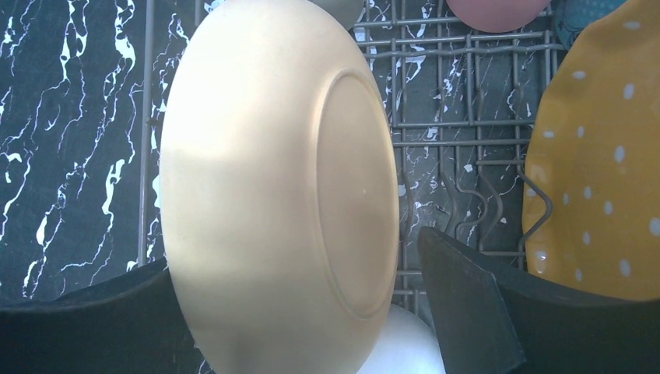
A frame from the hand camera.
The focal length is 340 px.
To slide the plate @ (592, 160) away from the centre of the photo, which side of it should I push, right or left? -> Left.
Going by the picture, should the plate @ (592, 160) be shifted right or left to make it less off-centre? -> Left.
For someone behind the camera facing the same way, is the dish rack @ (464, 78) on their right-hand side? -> Yes.
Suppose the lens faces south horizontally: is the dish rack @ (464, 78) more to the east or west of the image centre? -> West.
